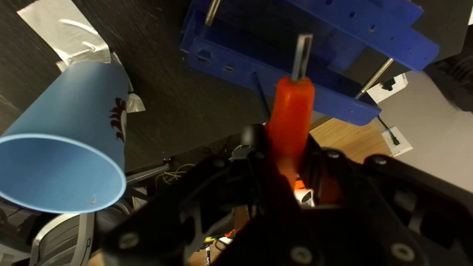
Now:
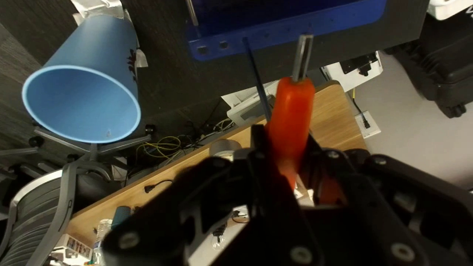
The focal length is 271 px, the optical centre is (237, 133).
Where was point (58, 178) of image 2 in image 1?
[78, 215]
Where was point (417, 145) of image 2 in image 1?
[455, 161]
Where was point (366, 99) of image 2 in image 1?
[393, 114]
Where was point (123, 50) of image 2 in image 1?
[105, 103]
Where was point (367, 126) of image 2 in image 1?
[396, 143]
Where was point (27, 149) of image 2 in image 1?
hidden
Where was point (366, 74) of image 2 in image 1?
[390, 88]
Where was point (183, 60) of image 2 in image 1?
[184, 101]
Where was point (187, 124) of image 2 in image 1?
[204, 151]
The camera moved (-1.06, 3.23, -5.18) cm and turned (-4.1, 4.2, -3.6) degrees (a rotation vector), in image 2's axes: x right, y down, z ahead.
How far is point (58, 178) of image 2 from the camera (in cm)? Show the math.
Match in image 1: (78, 215)
Lens distortion: small
Without the rotation = (78, 215) rotated by (4.1, -4.2, 3.6) degrees = (49, 187)
Shift in x = 49 − 58 = -9 px, too small to triangulate
Depth ≈ 130.7 cm
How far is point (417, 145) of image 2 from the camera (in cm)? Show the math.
Match in image 1: (455, 161)
Lens distortion: small
Without the rotation = (455, 161) rotated by (4.1, -4.2, 3.6) degrees = (421, 153)
Shift in y = 153 − 145 = 8 px, too small to triangulate
Depth ≈ 127.1 cm
